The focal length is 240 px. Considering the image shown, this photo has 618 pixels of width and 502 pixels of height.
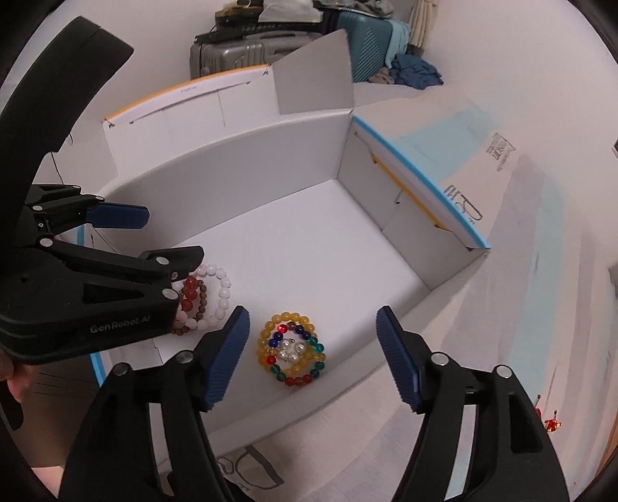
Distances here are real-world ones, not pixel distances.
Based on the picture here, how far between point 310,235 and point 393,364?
230 mm

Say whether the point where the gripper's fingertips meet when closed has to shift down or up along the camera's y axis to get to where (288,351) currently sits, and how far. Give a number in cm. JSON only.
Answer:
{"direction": "down", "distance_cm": 6.7}

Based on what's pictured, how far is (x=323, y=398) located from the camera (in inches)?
4.95

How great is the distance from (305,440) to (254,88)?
552 millimetres

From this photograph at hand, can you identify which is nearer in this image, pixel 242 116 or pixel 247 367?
pixel 247 367

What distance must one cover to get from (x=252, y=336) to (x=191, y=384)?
178mm

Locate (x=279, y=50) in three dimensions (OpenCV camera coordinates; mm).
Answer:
(-98, -548, 472)

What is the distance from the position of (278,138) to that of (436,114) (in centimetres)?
68.6

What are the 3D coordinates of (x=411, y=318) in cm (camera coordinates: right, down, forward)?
(9.7, 6.7, 22.0)

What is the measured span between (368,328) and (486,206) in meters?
0.431

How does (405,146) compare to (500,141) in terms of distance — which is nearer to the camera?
(405,146)

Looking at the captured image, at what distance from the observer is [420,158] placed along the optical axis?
1.545ft

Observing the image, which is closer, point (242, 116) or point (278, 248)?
point (278, 248)

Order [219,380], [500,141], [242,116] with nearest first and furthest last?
[219,380], [242,116], [500,141]

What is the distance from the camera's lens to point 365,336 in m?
0.250

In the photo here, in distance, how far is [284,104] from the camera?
394 mm

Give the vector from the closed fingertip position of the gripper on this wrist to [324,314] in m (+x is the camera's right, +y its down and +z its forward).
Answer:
(0.008, 0.033, 0.128)

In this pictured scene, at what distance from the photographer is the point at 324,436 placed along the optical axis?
0.624ft

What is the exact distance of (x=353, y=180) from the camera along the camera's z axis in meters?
0.326

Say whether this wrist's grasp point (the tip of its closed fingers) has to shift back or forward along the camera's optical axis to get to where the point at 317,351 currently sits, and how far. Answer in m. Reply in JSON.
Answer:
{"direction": "forward", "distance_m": 0.100}

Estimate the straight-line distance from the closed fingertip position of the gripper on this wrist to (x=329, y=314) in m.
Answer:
0.134

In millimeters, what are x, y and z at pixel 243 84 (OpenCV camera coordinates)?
(-137, -319, 358)

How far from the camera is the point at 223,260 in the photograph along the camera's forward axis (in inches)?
10.67

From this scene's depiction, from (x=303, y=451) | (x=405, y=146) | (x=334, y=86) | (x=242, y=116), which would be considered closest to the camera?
(x=303, y=451)

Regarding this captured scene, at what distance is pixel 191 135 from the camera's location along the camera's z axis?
1.154ft

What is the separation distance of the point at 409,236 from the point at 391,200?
0.049 m

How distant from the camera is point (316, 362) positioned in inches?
8.80
